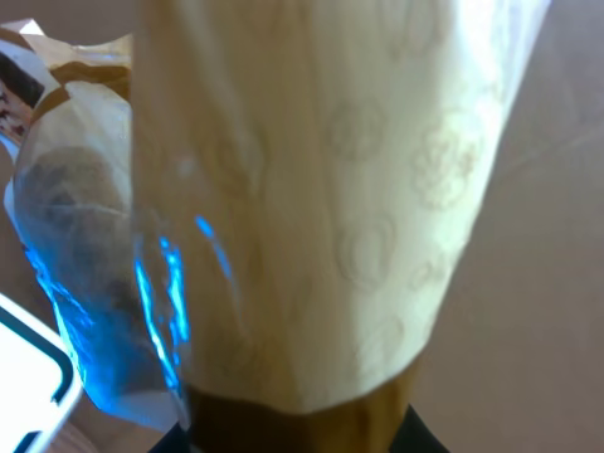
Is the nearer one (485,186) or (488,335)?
(485,186)

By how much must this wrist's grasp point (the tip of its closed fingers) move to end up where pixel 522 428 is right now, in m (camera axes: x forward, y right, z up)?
(0.215, 0.169, -0.122)

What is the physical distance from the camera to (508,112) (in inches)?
9.86

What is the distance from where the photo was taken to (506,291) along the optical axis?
0.28m

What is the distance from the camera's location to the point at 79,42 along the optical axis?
248 millimetres

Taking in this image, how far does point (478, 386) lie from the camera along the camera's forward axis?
30.2 cm

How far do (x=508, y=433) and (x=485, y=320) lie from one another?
102 mm

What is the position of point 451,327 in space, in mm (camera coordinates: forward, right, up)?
(290, 107, -72)

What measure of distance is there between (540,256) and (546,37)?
0.14 meters

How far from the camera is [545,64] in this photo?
242mm

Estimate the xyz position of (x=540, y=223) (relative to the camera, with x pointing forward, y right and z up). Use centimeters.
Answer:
(26.8, 15.9, 0.2)

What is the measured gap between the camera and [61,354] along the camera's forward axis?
0.22m

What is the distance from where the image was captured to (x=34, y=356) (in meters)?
0.21

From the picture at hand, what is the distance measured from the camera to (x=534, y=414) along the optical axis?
307mm

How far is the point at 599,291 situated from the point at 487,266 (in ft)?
0.27

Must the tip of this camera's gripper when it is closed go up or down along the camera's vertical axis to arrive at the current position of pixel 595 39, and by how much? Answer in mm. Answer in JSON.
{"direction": "up", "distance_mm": 146}

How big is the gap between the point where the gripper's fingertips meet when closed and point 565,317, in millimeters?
268

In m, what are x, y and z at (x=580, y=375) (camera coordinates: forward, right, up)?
(0.297, 0.207, -0.111)

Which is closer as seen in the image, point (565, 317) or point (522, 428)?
point (565, 317)

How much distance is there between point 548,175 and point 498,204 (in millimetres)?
35

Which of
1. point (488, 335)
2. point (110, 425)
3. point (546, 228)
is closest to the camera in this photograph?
point (546, 228)

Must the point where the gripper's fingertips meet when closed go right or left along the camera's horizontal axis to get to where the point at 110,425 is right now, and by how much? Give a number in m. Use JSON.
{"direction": "left", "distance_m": 0.150}

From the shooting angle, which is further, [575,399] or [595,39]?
[575,399]

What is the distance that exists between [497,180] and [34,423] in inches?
11.55

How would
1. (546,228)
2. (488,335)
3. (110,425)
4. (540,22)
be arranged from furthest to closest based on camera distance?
(110,425) → (488,335) → (546,228) → (540,22)

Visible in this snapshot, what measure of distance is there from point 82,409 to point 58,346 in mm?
120

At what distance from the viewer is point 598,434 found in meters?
0.31
